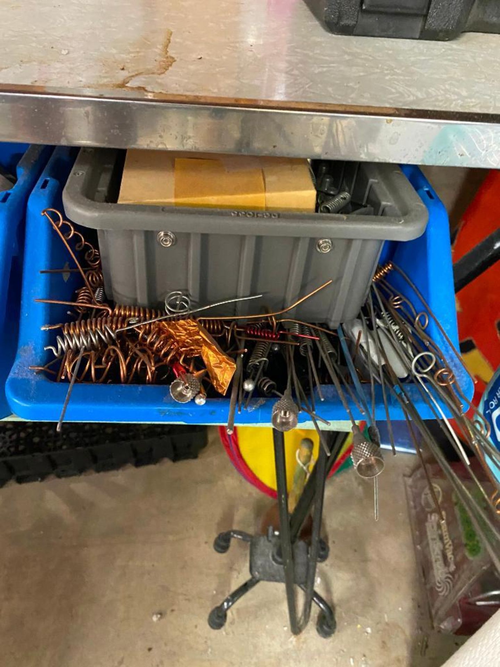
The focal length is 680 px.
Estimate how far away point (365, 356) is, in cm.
50.5
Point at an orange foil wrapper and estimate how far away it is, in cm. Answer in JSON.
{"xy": [202, 350], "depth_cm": 47.7}
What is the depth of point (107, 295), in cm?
52.0
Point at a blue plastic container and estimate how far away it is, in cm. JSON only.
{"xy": [157, 398], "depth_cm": 45.5}
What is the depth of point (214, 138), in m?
0.439
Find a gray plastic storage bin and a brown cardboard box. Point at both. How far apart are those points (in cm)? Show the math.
Gray plastic storage bin: pixel (244, 241), depth ≈ 46.9 cm
Brown cardboard box: pixel (216, 181), depth ≈ 48.2 cm
Difference across the image ≈ 4.8 cm
Depth difference = 48.2 − 46.9 = 1.3 cm
Straight-line distance = √(difference across the image² + depth difference²) = √(4.8² + 1.3²) = 5.0 cm
